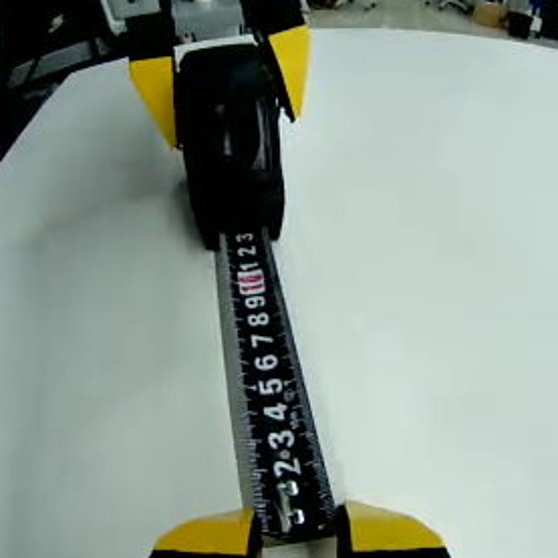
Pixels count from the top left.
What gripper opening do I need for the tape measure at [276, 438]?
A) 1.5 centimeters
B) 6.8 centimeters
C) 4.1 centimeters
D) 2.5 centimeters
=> D
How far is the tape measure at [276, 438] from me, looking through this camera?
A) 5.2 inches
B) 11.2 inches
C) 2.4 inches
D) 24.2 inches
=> A
